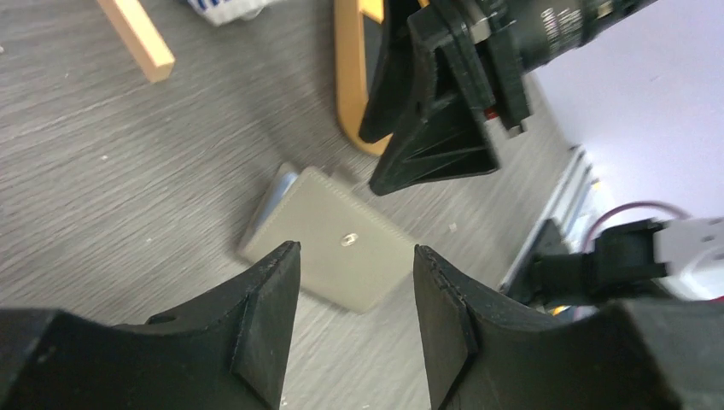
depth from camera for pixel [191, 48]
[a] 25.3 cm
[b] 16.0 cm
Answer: a
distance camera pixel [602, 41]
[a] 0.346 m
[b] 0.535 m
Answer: b
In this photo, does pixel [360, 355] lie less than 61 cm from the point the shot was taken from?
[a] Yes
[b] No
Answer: a
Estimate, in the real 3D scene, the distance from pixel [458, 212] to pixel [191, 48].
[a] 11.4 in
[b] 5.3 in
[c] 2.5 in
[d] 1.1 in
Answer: a
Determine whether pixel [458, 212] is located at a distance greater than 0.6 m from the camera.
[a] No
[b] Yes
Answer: a
